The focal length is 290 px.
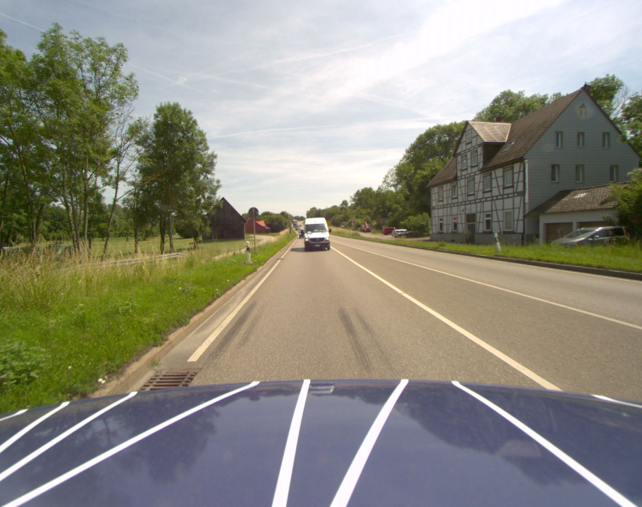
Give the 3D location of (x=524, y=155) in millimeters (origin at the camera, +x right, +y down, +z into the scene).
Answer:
(18058, -8781, 26263)

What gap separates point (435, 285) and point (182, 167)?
2129 centimetres

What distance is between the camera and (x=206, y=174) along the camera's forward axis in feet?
82.5

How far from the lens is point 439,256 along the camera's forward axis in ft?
52.8

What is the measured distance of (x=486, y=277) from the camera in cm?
965

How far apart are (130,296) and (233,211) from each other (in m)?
67.0

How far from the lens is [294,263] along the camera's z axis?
15.3 m

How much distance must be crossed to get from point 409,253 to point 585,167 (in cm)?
2202

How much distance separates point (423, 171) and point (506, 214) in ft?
139

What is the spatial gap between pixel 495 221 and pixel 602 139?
37.0ft

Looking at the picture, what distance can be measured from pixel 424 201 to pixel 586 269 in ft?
209

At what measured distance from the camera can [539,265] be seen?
1094cm

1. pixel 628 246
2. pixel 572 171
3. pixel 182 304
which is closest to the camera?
pixel 182 304

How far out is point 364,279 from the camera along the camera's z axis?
955cm

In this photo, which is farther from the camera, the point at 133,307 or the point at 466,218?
the point at 466,218

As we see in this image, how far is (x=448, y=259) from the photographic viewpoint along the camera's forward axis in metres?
15.0

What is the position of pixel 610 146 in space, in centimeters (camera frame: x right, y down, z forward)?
(2666, -996, 2757)

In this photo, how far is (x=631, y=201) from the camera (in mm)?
18878

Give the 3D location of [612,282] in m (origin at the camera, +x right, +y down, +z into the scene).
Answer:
(7.95, 0.76, 8.40)

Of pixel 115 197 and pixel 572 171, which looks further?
pixel 572 171

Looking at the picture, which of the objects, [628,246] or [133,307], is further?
[628,246]

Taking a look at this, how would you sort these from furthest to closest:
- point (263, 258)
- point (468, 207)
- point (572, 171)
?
point (468, 207), point (572, 171), point (263, 258)

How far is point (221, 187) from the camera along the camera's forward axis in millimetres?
27393
